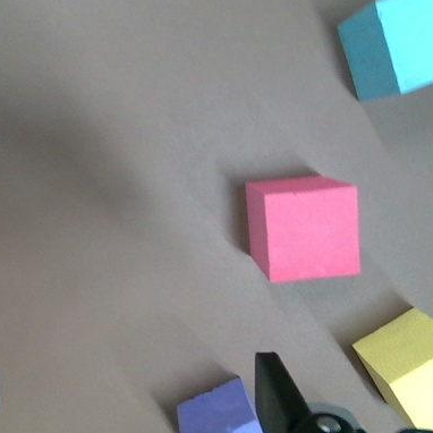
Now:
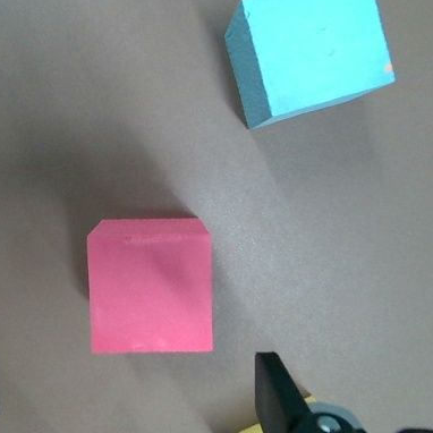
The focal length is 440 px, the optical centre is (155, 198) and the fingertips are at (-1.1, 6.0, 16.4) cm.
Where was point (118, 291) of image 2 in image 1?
[288, 235]
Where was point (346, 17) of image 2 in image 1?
out of view
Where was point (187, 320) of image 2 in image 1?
[340, 252]
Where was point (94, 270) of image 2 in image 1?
[271, 220]
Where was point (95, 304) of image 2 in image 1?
[272, 245]
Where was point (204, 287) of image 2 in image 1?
[352, 227]
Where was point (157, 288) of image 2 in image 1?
[317, 231]
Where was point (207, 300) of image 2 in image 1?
[355, 237]
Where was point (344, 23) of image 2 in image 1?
out of view
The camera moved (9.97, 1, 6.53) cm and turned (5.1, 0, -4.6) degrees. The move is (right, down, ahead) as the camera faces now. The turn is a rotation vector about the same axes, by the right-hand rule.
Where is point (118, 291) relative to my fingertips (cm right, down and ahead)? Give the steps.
In image 1: (288, 235)
Lens distortion: small
Corrected for the turn = (288, 235) rotated by (-5.1, 0, 4.6) degrees = (285, 286)
Disparity in x = 285 - 118 = 167 px
Pixels from centre = 285 - 155 = 130 px
Depth = (focal length · move right - pixels from centre · move ahead) / disparity = (440 · 9.97 - 130 · 6.53) / 167 = (4386.8 - 848.9) / 167 = 3537.9 / 167 = 21.2 cm
Right of the camera = (x - centre x) · depth / focal length = (118 - 155) · 21.2 / 440 = -1.8 cm
Down from the camera = (y - centre y) · depth / focal length = (291 - 198) · 21.2 / 440 = 4.5 cm
From the fingertips = (right, down, depth) - fingertips = (-1.8, 4.5, 21.2) - (-1.1, 6.0, 16.4) = (-0.7, -1.5, 4.8) cm
Would the fingertips close on that exact spot? no
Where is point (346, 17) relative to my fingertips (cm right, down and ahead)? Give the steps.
In image 1: out of view, so can't triangulate
Depth ≈ 20.4 cm
Right of the camera = (x - centre x) · depth / focal length = (346 - 155) · 20.4 / 440 = 8.9 cm
Down from the camera = (y - centre y) · depth / focal length = (17 - 198) · 20.4 / 440 = -8.4 cm
From the fingertips = (right, down, depth) - fingertips = (8.9, -8.4, 20.4) - (-1.1, 6.0, 16.4) = (10.0, -14.4, 4.0) cm
Would the fingertips close on that exact spot? no
